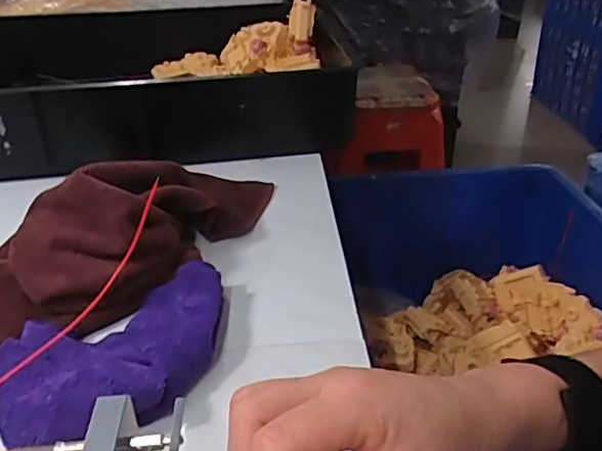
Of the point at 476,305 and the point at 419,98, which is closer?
the point at 476,305

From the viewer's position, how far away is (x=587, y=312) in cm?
67.9

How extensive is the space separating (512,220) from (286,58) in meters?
0.394

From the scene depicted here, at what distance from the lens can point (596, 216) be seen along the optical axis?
2.351 ft

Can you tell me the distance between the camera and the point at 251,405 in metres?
0.248

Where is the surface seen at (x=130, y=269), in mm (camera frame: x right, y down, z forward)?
(-129, 33, 445)

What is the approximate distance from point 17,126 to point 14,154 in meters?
0.036

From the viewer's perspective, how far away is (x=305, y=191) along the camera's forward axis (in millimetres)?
618

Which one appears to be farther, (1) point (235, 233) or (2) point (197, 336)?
(1) point (235, 233)

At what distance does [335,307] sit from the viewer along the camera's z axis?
460mm

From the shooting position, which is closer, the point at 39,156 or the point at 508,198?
the point at 39,156

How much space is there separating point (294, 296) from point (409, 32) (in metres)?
1.906

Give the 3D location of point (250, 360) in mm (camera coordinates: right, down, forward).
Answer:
(-36, 95, 420)

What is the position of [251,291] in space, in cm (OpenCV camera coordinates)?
(-4.1, 5.4, 48.4)

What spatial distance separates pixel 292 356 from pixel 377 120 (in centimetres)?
116.5

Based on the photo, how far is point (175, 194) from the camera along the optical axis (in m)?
0.493

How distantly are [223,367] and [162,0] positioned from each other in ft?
2.165

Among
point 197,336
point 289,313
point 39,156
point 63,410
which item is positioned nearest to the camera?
point 63,410

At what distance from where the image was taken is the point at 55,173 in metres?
0.651

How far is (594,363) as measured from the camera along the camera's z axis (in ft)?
1.031

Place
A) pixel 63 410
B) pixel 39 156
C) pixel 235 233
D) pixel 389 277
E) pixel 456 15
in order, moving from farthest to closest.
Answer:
pixel 456 15, pixel 389 277, pixel 39 156, pixel 235 233, pixel 63 410

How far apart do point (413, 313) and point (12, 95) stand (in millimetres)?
556

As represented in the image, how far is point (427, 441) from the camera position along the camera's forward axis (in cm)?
24.2
